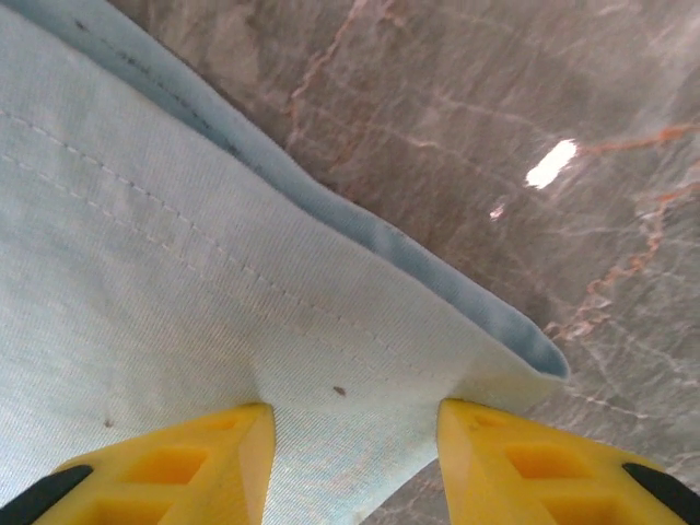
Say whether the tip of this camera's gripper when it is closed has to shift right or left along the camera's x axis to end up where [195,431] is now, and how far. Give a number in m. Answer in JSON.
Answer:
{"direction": "left", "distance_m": 0.028}

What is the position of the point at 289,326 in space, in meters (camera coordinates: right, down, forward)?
(-0.012, 0.013, 0.081)

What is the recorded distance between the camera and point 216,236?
0.242ft

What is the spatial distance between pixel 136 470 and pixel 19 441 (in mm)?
53

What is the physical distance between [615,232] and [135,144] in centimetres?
8.4

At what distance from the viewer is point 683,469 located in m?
0.104

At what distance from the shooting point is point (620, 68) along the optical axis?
0.066 m

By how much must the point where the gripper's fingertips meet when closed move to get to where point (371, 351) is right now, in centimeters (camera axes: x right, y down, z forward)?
(0.3, -1.7, -1.0)

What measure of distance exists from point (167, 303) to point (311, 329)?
0.027 metres

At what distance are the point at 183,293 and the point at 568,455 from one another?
0.071 metres

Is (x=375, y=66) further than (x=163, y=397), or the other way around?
(x=163, y=397)

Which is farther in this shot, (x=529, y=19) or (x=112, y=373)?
(x=112, y=373)

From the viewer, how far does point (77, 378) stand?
88 millimetres

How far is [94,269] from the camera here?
3.02 inches

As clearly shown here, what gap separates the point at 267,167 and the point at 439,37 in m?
0.033

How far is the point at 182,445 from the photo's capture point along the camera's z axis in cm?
7.0

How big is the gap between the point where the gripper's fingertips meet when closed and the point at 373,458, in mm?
12

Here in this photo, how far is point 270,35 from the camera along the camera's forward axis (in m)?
0.063

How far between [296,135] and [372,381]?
50mm

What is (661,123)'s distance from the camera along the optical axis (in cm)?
6.9

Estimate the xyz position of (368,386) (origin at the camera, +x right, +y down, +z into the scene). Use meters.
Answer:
(0.003, 0.026, 0.088)

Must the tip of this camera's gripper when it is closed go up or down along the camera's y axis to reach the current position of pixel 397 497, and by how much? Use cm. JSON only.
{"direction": "down", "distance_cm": 2.4}

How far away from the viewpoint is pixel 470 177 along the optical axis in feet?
0.238

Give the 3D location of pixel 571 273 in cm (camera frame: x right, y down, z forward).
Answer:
(4.1, 0.3, 8.1)
